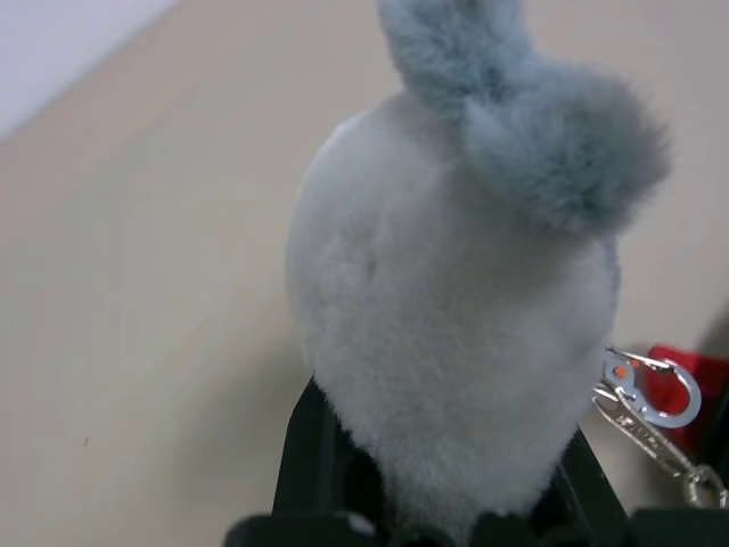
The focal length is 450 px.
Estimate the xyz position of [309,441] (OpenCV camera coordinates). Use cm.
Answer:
(-0.8, 2.5, 6.6)

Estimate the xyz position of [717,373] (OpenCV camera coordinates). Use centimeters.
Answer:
(9.2, 2.5, 11.5)

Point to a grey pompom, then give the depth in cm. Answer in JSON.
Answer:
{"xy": [456, 343], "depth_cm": 5.8}

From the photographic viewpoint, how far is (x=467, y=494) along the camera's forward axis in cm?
5.8

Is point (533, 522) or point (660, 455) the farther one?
point (660, 455)

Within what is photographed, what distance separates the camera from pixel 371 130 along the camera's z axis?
71 millimetres

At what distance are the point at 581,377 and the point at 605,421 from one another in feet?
0.25

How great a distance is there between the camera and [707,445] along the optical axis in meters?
0.11

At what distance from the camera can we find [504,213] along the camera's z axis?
0.06 m

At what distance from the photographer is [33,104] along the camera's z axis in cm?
42.0

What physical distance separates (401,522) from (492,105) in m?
0.06

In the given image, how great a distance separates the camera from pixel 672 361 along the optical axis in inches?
4.69

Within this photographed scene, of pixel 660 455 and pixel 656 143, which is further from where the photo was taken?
pixel 660 455

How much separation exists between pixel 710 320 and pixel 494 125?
11.7 cm

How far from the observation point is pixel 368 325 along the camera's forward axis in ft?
0.21

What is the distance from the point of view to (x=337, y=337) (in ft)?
0.22
